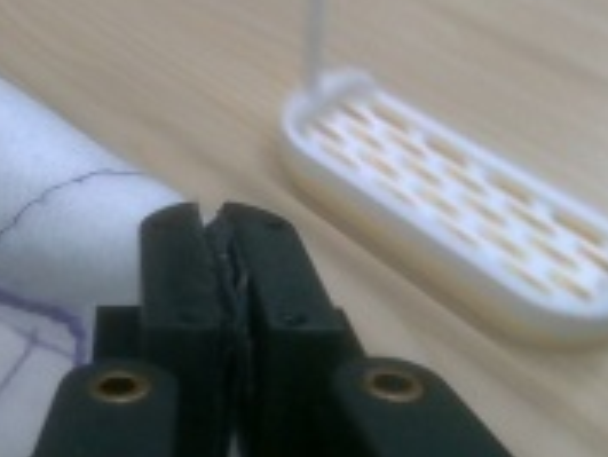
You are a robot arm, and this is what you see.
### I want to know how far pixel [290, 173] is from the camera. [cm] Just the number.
35.5

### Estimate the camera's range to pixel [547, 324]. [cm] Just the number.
29.6

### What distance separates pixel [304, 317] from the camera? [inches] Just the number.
3.1

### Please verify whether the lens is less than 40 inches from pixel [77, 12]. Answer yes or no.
Yes.

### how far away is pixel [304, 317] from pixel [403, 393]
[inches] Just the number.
0.5

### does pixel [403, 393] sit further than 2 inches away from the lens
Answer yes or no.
Yes.

